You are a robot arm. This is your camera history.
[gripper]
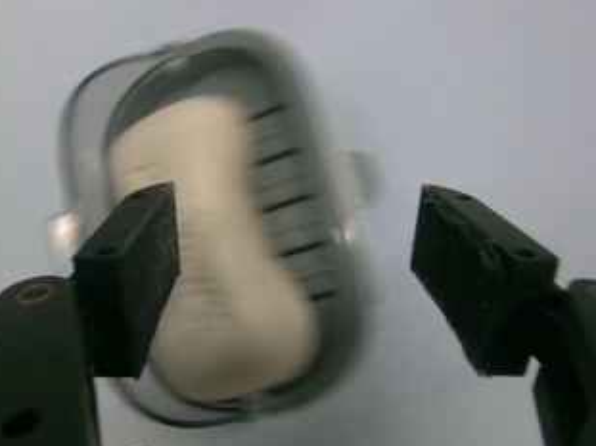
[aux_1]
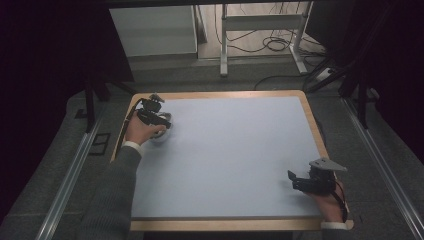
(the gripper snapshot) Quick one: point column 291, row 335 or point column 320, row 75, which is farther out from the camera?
point column 320, row 75

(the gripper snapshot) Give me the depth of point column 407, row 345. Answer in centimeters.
17 centimetres

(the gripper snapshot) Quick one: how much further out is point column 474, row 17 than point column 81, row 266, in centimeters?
13 centimetres

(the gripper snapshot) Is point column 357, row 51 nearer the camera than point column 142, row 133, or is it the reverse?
point column 142, row 133

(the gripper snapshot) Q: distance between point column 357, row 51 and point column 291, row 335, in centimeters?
13 centimetres

